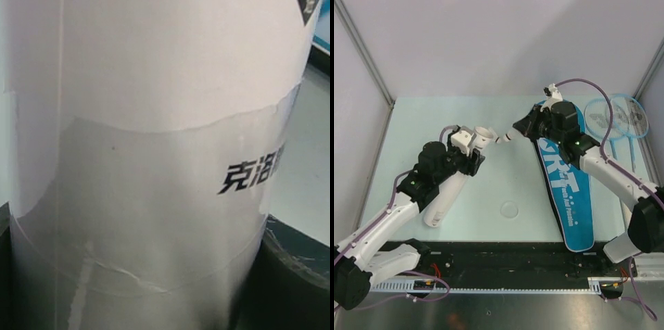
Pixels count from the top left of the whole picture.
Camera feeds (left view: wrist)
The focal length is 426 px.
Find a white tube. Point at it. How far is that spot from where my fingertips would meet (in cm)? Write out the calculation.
Where the fingertips would meet: at (131, 201), depth ≈ 14.9 cm
White tube: at (144, 50), depth ≈ 6.6 cm
Ahead = object depth - fingertip depth = 6.6 - 14.9 = -8.3 cm
Right of the fingertips ≈ 0.3 cm
Down from the fingertips ≈ -3.3 cm
Straight-line distance = √(ahead² + right² + down²) = √((-8.3)² + 0.3² + (-3.3)²) = 8.9 cm
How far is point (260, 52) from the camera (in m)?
0.07
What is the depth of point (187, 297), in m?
0.09
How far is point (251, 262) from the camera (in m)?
0.10
